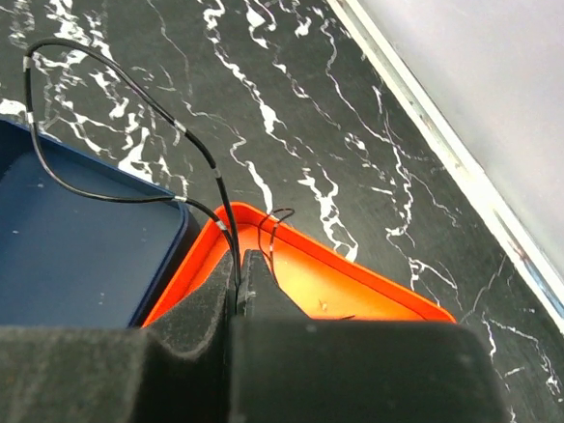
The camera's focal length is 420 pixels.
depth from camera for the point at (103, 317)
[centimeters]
31.8 centimeters.

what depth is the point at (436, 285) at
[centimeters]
The point at (436, 285) sits about 33.1 centimeters away.

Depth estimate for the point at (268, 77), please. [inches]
Close to 15.2 inches.

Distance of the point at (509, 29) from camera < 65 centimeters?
yes

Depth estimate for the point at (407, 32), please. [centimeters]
I'd say 39.9 centimeters.

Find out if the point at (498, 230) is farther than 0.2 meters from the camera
yes

